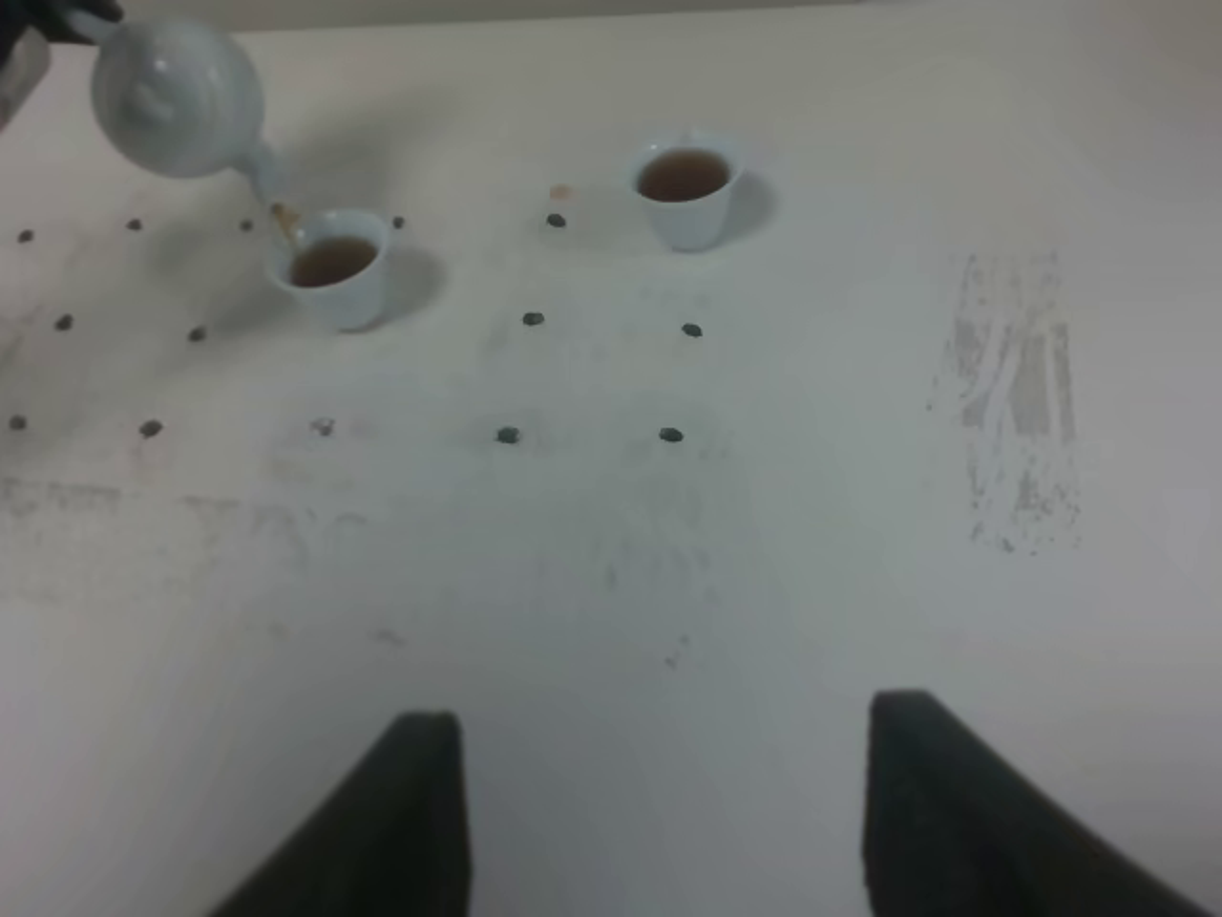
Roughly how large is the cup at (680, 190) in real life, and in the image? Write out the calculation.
Real size ~ 5.3 cm
Opposite edges: (663, 241), (700, 132)
Apparent size = sqrt((700 - 663)**2 + (241 - 132)**2) = 115 px
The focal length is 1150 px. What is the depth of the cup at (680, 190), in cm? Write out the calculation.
Depth = focal length * real size / apparent size = 1150 * 5.3 / 115 = 53.0 cm
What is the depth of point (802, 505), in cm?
45.4
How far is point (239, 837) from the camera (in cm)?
39.8
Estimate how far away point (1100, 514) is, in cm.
43.1
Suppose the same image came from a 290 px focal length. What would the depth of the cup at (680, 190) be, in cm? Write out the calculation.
Depth = focal length * real size / apparent size = 290 * 5.3 / 115 = 13.4 cm
